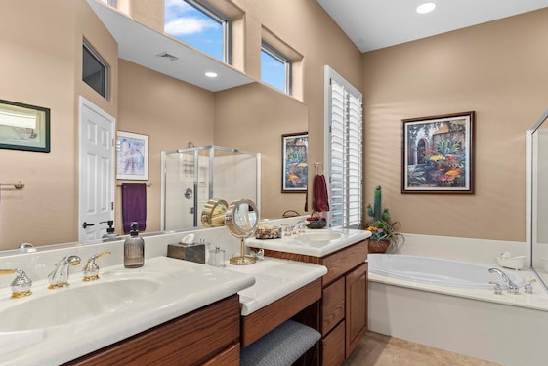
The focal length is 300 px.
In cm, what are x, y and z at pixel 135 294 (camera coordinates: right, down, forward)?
(-46, 37, 100)

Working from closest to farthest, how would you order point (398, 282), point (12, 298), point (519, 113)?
1. point (12, 298)
2. point (398, 282)
3. point (519, 113)

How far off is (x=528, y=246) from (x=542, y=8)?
222cm

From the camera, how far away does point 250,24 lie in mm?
2037

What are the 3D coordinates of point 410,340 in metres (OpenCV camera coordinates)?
(1.08, 1.24, 2.32)

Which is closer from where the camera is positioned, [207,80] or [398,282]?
[207,80]

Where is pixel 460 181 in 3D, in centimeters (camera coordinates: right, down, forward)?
(195, -2, 309)

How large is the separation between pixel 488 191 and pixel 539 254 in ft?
2.32

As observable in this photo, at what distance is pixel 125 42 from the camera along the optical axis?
1.35 metres

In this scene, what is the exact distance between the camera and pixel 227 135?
176cm

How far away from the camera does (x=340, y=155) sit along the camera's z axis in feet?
10.1

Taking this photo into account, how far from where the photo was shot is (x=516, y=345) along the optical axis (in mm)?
1939

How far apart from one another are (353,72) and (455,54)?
1065mm

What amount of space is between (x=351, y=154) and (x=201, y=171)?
2.08 meters

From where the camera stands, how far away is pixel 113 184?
4.07ft

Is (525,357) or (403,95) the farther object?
(403,95)

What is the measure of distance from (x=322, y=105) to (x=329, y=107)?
0.37ft

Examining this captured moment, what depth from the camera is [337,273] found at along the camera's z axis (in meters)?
1.74

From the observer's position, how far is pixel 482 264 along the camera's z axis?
2.88 metres

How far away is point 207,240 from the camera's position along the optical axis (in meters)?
1.63

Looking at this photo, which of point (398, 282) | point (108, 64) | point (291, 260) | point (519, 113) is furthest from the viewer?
point (519, 113)

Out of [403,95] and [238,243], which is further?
[403,95]

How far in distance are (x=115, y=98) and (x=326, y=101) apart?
2.00 m
